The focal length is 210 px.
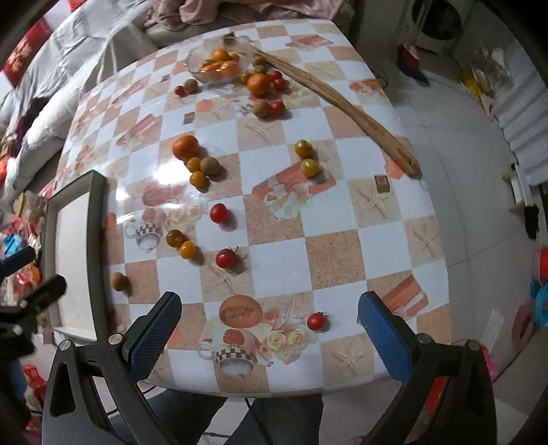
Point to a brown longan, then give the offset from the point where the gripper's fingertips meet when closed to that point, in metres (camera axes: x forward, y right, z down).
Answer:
(118, 280), offset (0.115, -0.220, 0.032)

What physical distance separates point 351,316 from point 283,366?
0.101m

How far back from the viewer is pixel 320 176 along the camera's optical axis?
10.00 inches

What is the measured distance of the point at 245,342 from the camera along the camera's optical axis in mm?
228

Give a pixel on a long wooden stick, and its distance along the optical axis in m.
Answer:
(338, 96), 0.259 m

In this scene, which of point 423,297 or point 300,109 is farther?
point 300,109

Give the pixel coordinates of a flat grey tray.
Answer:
(73, 259)

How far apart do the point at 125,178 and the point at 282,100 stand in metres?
0.285

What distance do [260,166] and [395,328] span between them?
240mm

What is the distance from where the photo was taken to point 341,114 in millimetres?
266

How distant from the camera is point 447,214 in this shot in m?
0.742

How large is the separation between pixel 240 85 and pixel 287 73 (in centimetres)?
8.3

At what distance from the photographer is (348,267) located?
0.765ft

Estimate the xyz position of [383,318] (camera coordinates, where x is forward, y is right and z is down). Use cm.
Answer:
(7.8, 5.1, 3.7)

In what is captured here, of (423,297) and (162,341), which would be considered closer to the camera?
(162,341)

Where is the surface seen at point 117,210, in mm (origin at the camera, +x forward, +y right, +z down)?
(279, -248, -38)

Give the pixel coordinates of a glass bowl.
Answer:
[195, 56]

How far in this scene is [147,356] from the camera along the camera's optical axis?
6.8 cm

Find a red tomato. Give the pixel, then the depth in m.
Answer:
[315, 321], 0.213 m

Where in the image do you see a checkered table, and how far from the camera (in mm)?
[342,219], 243 mm

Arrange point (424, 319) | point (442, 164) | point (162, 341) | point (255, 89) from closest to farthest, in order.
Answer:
point (162, 341)
point (424, 319)
point (255, 89)
point (442, 164)

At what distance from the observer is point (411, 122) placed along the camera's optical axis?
0.834m

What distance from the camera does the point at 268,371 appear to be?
215 millimetres
